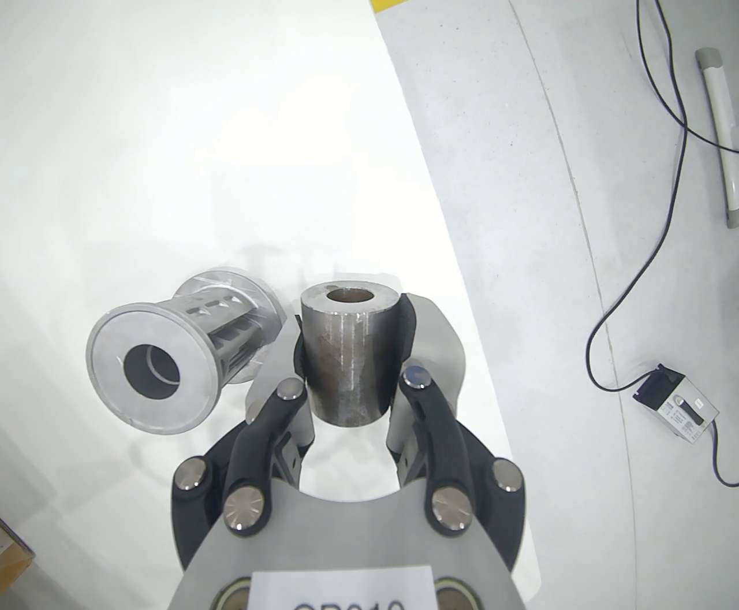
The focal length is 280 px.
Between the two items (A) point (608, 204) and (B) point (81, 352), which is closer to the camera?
(B) point (81, 352)

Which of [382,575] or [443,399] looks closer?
[382,575]

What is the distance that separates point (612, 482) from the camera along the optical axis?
0.76m

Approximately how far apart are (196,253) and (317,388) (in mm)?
95

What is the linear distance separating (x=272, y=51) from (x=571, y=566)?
4.590 feet

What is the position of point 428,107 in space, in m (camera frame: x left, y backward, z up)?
(-0.157, -0.581, 0.434)

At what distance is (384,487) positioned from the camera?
0.17m

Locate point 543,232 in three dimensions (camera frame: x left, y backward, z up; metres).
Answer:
(-0.436, -0.624, 0.172)

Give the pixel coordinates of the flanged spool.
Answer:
[172, 358]

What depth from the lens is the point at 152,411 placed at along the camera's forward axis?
0.09 meters

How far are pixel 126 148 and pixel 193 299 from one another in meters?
0.09

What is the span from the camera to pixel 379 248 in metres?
0.14

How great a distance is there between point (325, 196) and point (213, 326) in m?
0.08

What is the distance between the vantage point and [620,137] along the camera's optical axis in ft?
1.90

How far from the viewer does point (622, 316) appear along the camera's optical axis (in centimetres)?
65.5

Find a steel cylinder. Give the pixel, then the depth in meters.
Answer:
[346, 376], 0.097 meters

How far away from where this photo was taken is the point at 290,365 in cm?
9.5

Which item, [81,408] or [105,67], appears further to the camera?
[81,408]

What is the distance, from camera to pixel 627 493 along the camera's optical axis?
2.506 feet
